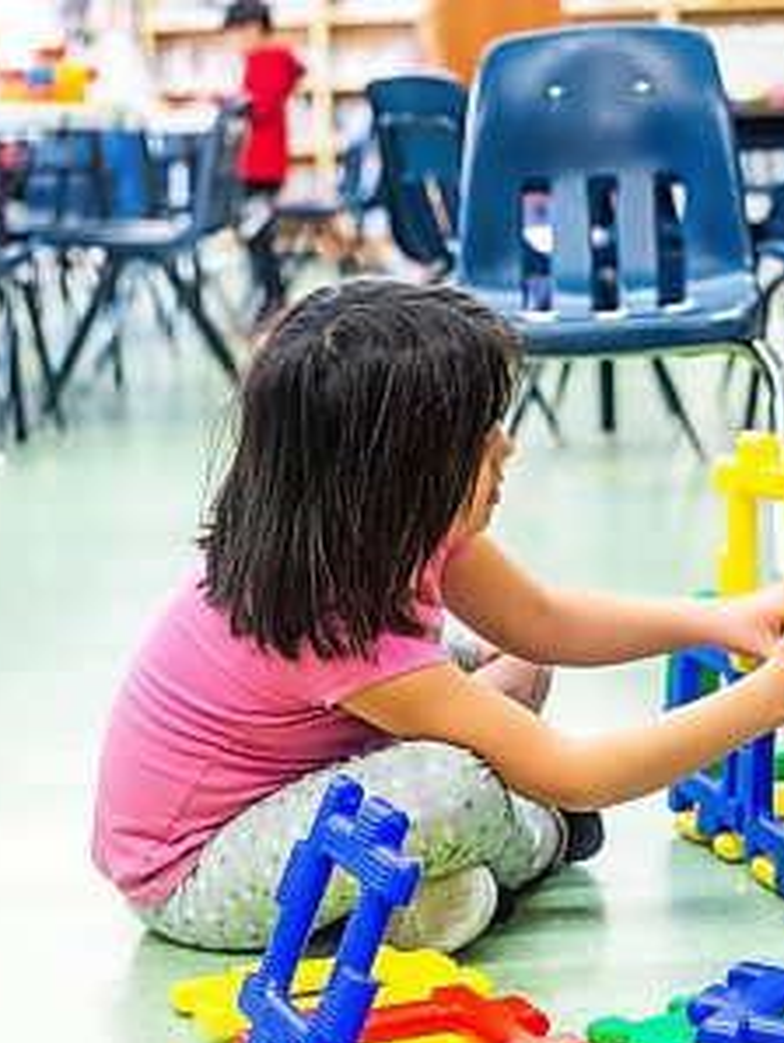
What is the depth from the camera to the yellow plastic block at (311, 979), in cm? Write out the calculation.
Opposite edges: (177, 1014), (454, 961)
True size across the view ≈ 22.0 cm
Size in pixels = sqrt((454 - 177)^2 + (1014 - 961)^2) = 282 px
Focal length ≈ 2380 px
Distance from the camera = focal length * true size / size in pixels = 2380 * 22.0 / 282 = 185.7 cm
